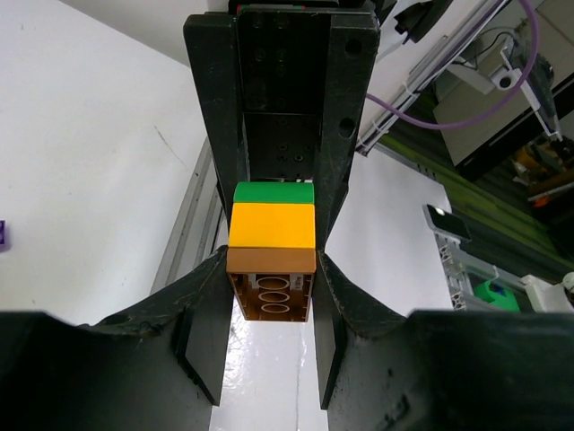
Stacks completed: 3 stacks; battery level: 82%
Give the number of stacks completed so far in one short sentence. 3 stacks have been completed so far.
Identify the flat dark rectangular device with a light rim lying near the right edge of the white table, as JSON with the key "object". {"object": "smartphone"}
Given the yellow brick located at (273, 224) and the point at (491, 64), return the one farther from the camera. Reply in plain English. The point at (491, 64) is further.
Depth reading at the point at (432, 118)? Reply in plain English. I'd say 389.0 cm.
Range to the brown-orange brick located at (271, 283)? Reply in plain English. 13.8 cm, roughly.
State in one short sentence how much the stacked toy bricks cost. I can't tell the price of the bricks from the photo.
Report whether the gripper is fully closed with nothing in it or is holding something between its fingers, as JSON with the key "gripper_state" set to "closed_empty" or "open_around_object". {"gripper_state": "open_around_object"}
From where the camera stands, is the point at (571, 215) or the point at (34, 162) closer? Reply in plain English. The point at (34, 162) is in front.
